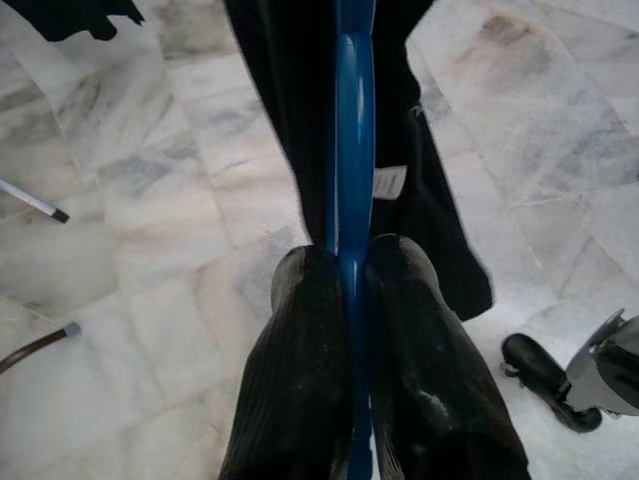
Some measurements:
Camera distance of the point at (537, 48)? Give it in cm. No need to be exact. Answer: 98 centimetres
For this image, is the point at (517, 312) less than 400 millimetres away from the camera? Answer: no
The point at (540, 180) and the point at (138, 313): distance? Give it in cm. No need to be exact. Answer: 92 centimetres
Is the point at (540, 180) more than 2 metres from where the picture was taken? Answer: no
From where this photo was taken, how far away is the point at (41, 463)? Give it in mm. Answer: 807 millimetres
